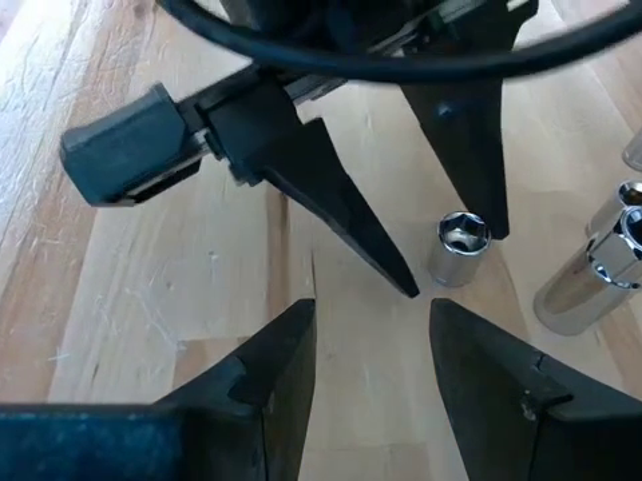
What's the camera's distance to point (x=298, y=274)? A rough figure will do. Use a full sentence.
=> Point (x=298, y=274) is at a depth of 179 mm.
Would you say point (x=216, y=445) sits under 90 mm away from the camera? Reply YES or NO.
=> YES
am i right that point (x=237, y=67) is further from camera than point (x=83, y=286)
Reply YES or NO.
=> YES
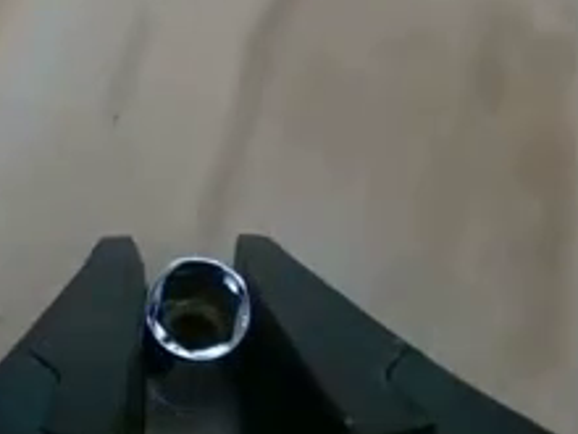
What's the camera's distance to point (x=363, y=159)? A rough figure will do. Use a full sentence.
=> Point (x=363, y=159) is at a depth of 125 mm.
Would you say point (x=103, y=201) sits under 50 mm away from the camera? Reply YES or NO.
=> NO
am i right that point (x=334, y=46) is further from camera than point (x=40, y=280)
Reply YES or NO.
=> YES
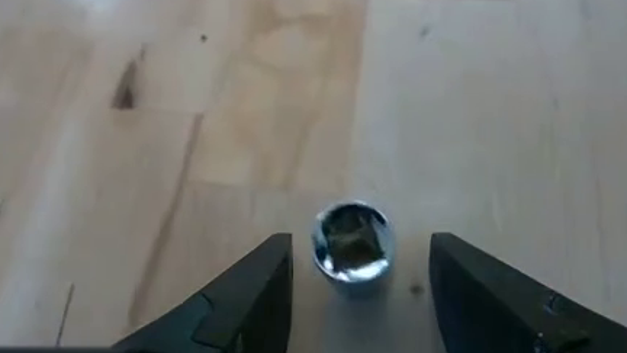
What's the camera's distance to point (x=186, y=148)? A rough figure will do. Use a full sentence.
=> Point (x=186, y=148) is at a depth of 135 mm.
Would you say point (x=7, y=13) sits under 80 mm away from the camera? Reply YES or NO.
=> NO
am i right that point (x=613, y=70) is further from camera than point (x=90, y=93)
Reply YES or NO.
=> NO
